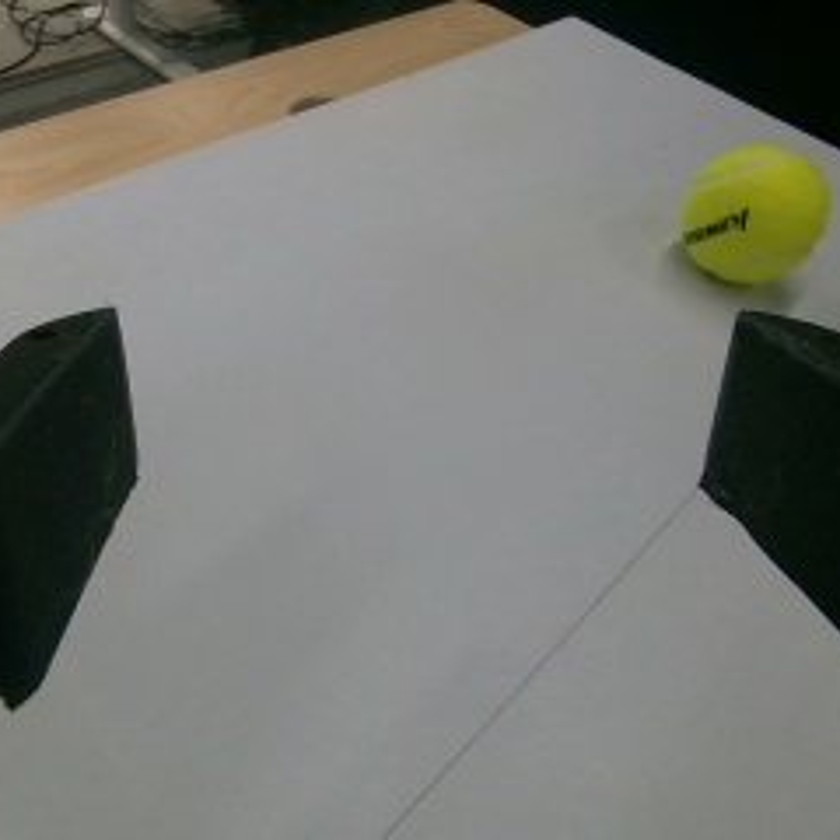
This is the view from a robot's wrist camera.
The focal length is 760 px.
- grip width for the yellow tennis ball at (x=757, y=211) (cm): 6.3
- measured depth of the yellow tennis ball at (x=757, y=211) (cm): 34.9
